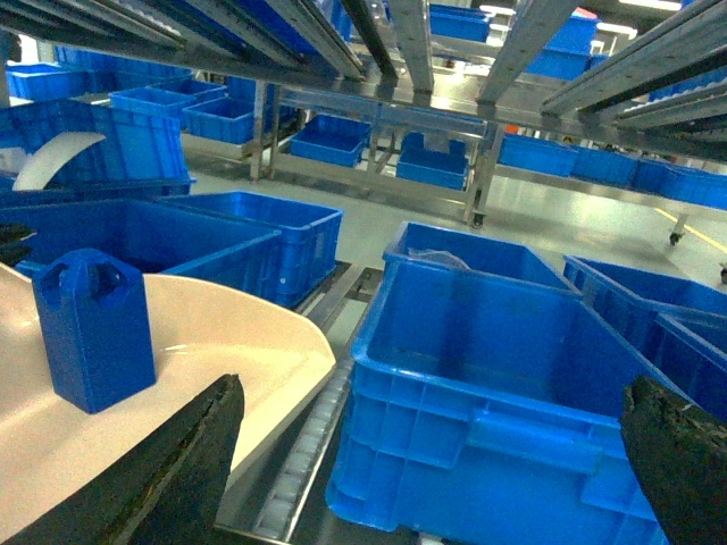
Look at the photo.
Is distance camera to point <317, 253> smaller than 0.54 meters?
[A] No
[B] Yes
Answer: [A]
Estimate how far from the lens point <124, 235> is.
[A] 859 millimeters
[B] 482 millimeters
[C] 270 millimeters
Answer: [A]
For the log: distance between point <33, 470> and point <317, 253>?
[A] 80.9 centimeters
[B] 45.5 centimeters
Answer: [A]
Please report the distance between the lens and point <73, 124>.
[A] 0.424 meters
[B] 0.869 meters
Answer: [B]
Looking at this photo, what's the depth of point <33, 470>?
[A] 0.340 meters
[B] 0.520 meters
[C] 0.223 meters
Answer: [C]
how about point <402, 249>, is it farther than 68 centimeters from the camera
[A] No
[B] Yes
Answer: [B]
